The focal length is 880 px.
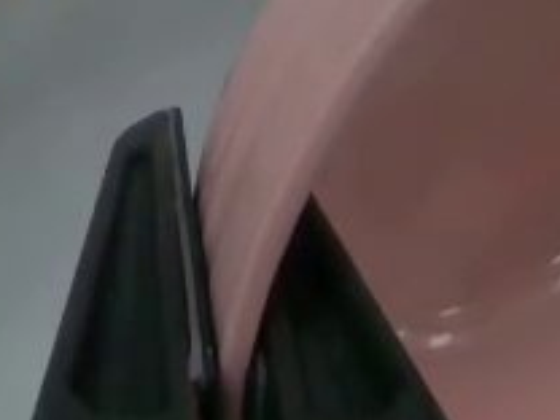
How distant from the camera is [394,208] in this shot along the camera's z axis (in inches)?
5.77

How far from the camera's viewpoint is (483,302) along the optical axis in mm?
163

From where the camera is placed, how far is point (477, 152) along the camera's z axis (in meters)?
0.15

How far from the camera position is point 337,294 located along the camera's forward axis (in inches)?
3.40

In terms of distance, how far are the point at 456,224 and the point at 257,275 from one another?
8.1 centimetres

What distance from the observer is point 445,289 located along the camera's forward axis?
0.524 feet

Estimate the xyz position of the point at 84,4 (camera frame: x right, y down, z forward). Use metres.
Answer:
(-0.055, -0.057, 0.240)

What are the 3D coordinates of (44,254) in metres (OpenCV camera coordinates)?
(-0.078, 0.015, 0.284)

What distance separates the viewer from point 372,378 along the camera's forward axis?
79 mm

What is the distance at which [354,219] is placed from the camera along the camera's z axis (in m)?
0.14

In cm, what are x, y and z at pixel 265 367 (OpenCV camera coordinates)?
(-0.2, 1.4, 8.1)

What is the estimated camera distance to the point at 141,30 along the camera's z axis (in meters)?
0.26

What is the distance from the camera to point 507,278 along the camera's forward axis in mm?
163
